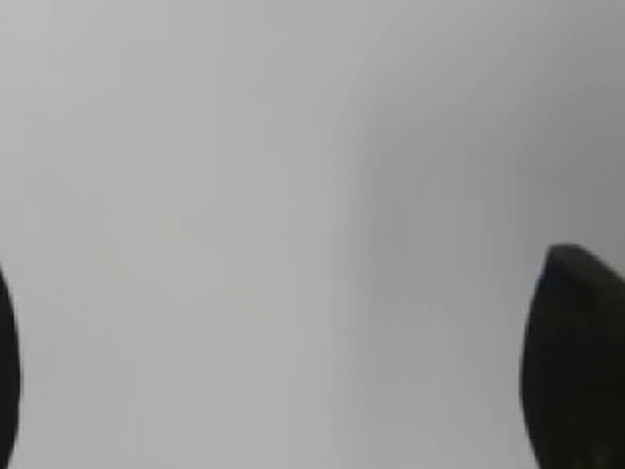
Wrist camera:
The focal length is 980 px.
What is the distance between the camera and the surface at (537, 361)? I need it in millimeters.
About 120 mm.

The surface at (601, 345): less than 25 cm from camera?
yes

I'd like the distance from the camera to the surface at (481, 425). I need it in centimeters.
It's 37.0 cm away.

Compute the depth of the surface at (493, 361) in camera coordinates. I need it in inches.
Its depth is about 14.3 in.

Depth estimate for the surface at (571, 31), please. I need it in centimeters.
Maybe 32.3 cm.

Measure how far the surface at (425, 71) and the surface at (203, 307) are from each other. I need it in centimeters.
Roughly 11.4 cm in a straight line.

